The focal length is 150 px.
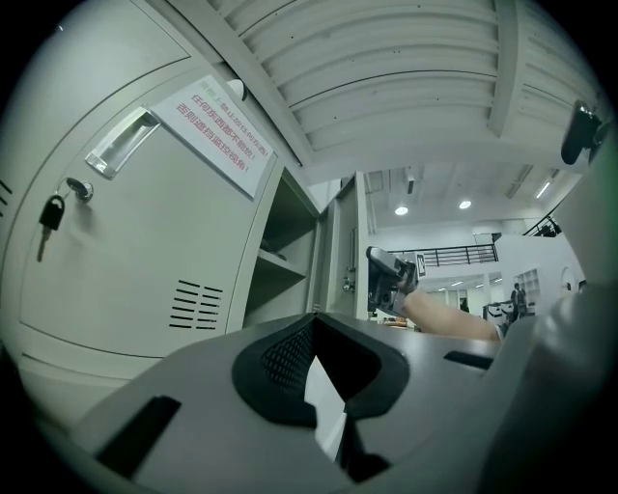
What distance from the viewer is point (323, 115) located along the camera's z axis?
101.3cm

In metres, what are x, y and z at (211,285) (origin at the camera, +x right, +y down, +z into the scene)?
(-0.139, 0.057, 0.178)

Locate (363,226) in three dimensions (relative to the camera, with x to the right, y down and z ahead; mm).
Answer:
(101, -35, 268)

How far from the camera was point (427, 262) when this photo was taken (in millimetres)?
5039

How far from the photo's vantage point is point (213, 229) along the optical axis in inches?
7.38

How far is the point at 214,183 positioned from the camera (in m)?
0.187

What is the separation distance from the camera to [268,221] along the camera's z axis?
0.635 metres

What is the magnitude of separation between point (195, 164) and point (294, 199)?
13.08 inches

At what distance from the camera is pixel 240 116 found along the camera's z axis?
21.7 centimetres

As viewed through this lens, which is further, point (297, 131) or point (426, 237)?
point (426, 237)

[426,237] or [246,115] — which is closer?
[246,115]

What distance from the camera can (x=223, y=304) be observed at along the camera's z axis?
190 mm

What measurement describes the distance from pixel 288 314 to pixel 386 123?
1572 millimetres

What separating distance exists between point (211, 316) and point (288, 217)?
465mm

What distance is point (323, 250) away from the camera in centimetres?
49.6

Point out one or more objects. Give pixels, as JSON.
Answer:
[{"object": "closed door", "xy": [126, 271]}]

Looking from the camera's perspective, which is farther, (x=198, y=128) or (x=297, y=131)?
(x=297, y=131)

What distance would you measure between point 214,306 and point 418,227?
723.4 cm
